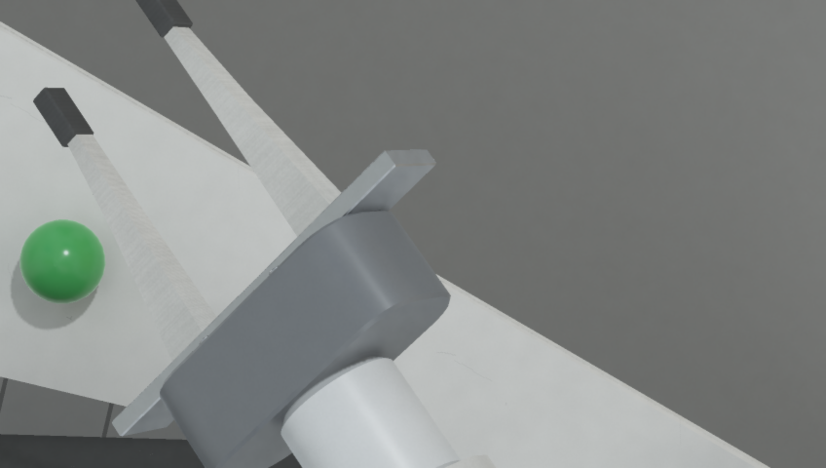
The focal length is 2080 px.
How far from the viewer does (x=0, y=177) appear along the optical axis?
998mm

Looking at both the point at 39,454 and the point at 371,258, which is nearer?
the point at 371,258

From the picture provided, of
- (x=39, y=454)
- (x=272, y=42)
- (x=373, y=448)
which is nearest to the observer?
(x=373, y=448)

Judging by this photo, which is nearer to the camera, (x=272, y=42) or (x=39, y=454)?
(x=39, y=454)

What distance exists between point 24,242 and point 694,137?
2.787ft

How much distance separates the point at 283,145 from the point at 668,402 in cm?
113.6

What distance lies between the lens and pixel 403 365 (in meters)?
1.003

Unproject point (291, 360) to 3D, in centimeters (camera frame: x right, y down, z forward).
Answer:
(-3.5, 3.7, 60.6)

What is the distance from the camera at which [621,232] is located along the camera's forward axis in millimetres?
1717

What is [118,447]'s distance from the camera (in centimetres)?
97.4

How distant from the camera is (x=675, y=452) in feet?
3.298

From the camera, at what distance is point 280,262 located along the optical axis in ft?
2.030

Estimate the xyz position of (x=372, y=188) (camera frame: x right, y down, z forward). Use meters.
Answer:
(-0.012, -0.013, 0.601)

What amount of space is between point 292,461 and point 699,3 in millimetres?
866

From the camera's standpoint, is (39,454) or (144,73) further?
(144,73)

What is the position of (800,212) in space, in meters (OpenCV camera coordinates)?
(0.319, -0.018, 1.716)

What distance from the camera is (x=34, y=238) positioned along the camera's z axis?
3.175ft

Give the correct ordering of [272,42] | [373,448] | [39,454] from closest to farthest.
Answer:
[373,448] < [39,454] < [272,42]

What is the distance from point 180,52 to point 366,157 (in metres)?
1.070

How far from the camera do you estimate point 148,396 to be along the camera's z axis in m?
0.647

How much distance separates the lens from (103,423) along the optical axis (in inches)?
39.51

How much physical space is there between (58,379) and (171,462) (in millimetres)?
99

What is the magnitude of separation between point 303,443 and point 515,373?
0.403 metres
